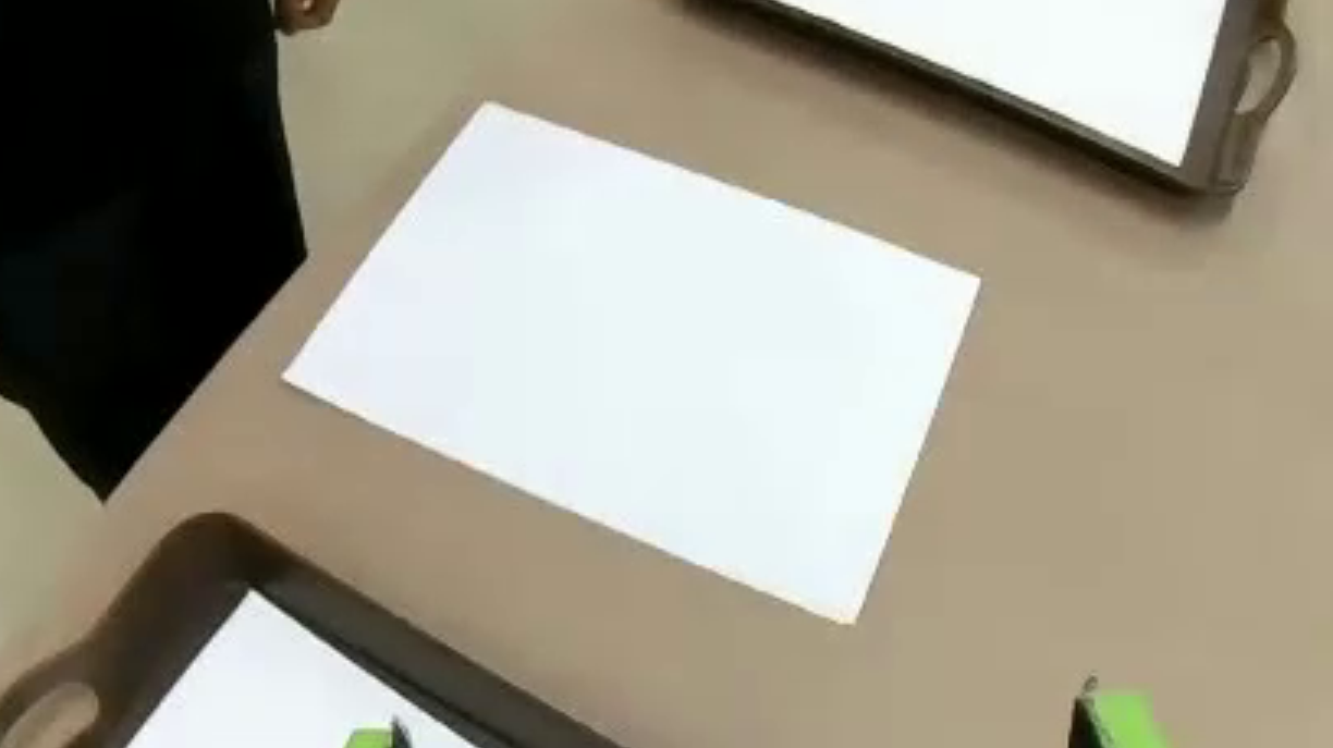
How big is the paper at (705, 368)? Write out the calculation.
Actual size ≈ 30.1 cm
Opposite edges: (380, 239), (917, 453)
Apparent size = √((917 - 380)² + (453 - 239)²) = 578 px
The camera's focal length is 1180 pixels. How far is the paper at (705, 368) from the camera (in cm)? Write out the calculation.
Distance = focal length × actual size / apparent size = 1180 × 30.1 / 578 = 61.4 cm
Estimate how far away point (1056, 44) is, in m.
0.711
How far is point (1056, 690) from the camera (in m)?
0.499
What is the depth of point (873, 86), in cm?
69.0
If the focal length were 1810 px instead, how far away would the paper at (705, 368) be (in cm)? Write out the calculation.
Distance = focal length × actual size / apparent size = 1810 × 30.1 / 578 = 94.3 cm
